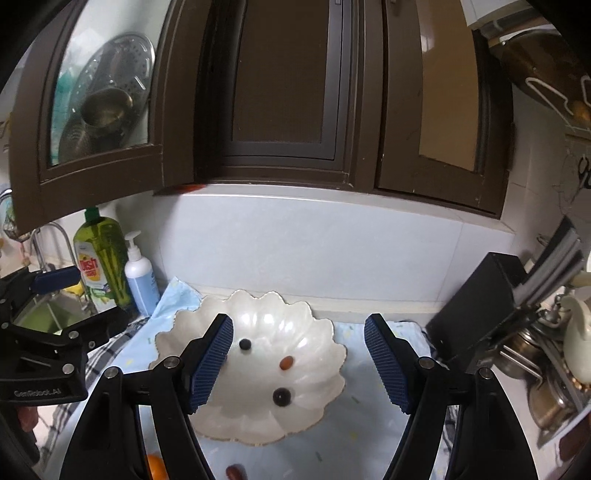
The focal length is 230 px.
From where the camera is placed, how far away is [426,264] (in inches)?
15.42

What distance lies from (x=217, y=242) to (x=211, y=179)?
134 millimetres

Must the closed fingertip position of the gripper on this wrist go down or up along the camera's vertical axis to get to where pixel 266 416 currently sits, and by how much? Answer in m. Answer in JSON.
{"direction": "down", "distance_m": 0.186}

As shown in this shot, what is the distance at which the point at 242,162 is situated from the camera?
470mm

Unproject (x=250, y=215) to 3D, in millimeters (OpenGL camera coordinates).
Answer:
(-80, 63, -368)

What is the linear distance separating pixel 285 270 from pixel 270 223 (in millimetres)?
93

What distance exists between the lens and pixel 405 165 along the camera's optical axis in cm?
37.5

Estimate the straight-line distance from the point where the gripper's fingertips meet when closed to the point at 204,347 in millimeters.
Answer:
61

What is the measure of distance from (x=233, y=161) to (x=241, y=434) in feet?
1.663

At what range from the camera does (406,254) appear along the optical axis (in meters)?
0.385

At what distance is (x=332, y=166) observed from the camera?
464 mm

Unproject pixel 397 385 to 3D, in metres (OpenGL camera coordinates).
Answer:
(0.038, -0.051, -0.071)

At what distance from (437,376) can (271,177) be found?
1.424 feet

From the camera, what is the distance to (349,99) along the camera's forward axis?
1.261 feet

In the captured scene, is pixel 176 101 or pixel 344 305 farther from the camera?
pixel 344 305

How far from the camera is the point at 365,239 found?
0.377m

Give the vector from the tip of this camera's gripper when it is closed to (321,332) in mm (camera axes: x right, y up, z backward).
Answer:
(37, -92, -226)

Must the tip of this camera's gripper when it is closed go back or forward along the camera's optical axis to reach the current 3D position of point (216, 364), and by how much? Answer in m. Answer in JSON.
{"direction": "back", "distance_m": 0.040}

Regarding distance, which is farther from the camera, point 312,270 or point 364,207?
point 312,270

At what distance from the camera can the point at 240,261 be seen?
408 millimetres

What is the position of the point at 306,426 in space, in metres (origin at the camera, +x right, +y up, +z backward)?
(0.008, -0.191, -0.200)

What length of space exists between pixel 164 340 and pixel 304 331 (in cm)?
23.5

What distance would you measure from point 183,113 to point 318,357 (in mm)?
454

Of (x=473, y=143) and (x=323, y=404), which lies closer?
(x=323, y=404)

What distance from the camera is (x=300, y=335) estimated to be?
37.6 cm
